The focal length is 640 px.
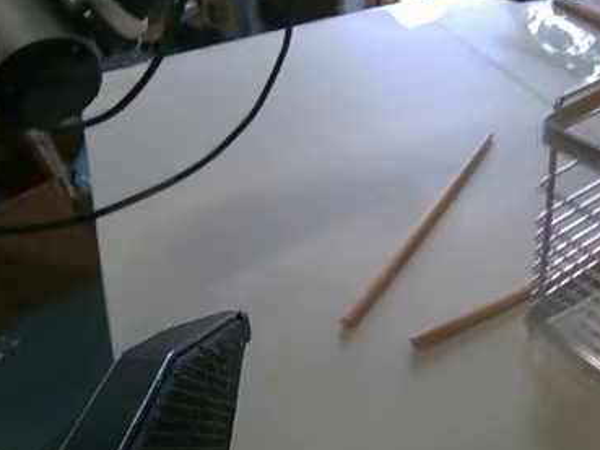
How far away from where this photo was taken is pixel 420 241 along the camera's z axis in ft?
1.426

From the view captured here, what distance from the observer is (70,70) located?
38.3 cm

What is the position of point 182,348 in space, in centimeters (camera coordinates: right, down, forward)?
(-1.4, 1.5, 8.0)

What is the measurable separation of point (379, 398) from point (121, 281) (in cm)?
20.5

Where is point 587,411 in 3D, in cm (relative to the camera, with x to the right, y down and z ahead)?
(14.5, 9.4, 30.4)

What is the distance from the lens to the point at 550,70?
0.613 meters

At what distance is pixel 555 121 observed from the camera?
0.875 ft

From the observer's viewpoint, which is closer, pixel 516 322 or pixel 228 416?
pixel 228 416

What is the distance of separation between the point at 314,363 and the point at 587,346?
0.151 m

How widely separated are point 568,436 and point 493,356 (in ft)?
0.207

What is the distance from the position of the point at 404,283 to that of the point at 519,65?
333mm

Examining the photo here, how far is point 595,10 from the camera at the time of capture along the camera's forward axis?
0.671 m

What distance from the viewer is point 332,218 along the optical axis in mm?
472

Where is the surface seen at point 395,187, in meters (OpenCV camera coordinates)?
(0.074, -0.028, 0.492)

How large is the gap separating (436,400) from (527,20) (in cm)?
53.3

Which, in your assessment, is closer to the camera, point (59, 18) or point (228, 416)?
point (228, 416)

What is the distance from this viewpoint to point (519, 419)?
12.09 inches

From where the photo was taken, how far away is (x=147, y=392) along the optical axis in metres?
0.070

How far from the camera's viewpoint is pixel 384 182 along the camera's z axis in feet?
1.641

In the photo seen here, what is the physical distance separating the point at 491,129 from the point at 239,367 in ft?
1.596
